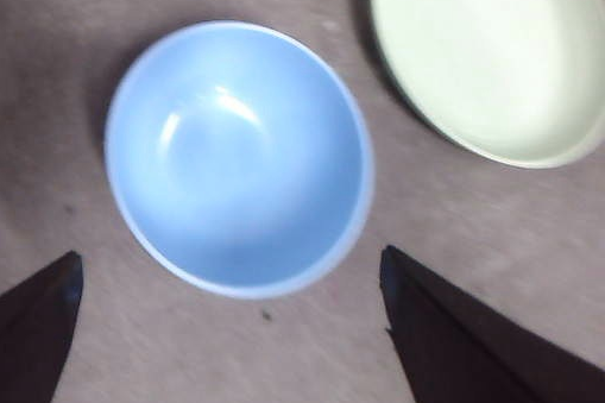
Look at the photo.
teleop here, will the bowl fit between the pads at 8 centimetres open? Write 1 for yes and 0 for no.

0

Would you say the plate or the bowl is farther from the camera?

The plate

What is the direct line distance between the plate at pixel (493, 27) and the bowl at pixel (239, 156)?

22.6 centimetres

